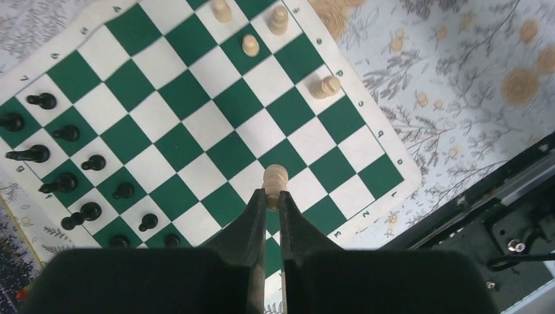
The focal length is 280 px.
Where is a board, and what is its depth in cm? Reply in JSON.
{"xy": [193, 112], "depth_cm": 27.5}
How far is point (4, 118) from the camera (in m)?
0.263
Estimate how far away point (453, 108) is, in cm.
29.3
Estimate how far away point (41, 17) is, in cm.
25.6
